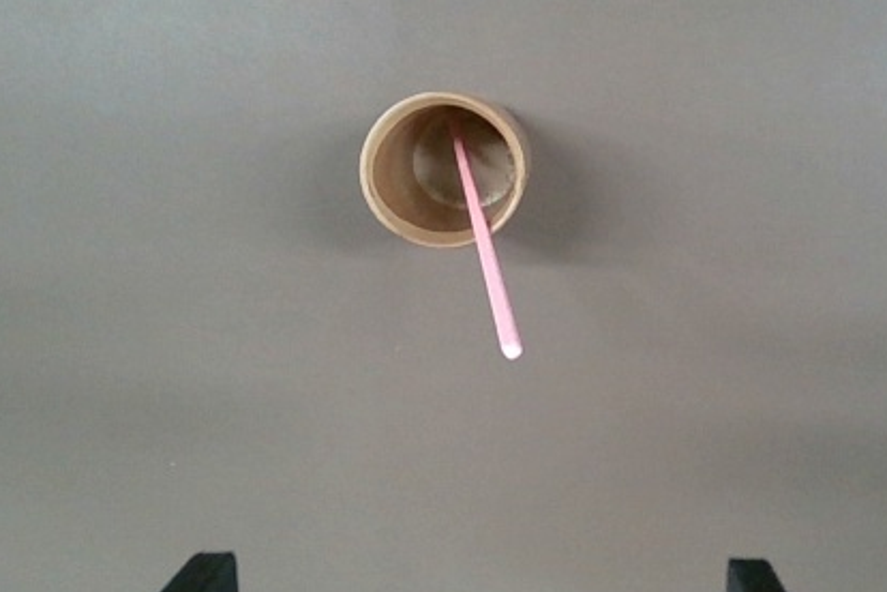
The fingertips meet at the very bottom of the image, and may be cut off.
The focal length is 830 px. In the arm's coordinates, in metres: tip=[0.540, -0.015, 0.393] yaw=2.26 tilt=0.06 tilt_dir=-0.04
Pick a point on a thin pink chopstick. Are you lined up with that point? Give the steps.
Thin pink chopstick: at (508, 337)
Going straight down, the gripper lands at: (545, 271)
Error right in the image ≈ -0.010 m
Error up in the image ≈ 0.004 m
Image right, in the arm's axes = (cos(yaw), sin(yaw)) = (cos(2.26), sin(2.26)) = (-0.636, 0.772)
Image up, in the arm's axes = (-sin(yaw), cos(yaw)) = (-0.772, -0.636)
Move = error right · image right + error up · image up = -0.010 · (-0.636, 0.772) + 0.004 · (-0.772, -0.636) = (0.003, -0.010) m
Target = tip + move = (0.540, -0.015) + (0.003, -0.010) = (0.543, -0.025) m
Distance to move = √(0.003² + (-0.010)²) = 0.010 m
Lined up (within 0.02 m)? 0.010 < 0.02, so yes
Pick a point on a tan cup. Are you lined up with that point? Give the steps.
Tan cup: at (408, 170)
Going straight down, the gripper lands at: (545, 271)
Error right in the image ≈ -0.083 m
Error up in the image ≈ 0.069 m
Image right, in the arm's axes = (cos(yaw), sin(yaw)) = (cos(2.26), sin(2.26)) = (-0.636, 0.772)
Image up, in the arm's axes = (-sin(yaw), cos(yaw)) = (-0.772, -0.636)
Move = error right · image right + error up · image up = -0.083 · (-0.636, 0.772) + 0.069 · (-0.772, -0.636) = (0.000, -0.108) m
Target = tip + move = (0.540, -0.015) + (0.000, -0.108) = (0.540, -0.123) m
Distance to move = √(0.000² + (-0.108)²) = 0.108 m
Lined up (within 0.02 m)? 0.108 ≥ 0.02, so no
